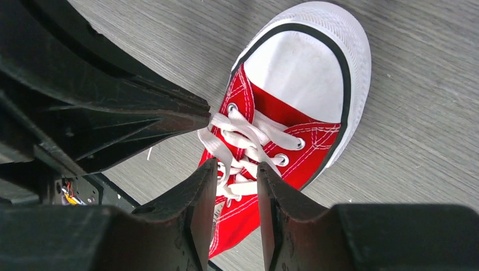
Question: How far ahead, along the approach direction, is the shoe seen at (283,124) from the gripper fingers? Report lengths in centimeters.
Answer: The forward distance from the fingertips along the approach axis to the shoe seen at (283,124) is 2.2 cm.

Question: Should you shift left or right to be lined up with the shoe seen at (283,124)?
Answer: The lateral correction needed for the shoe seen at (283,124) is to the right.

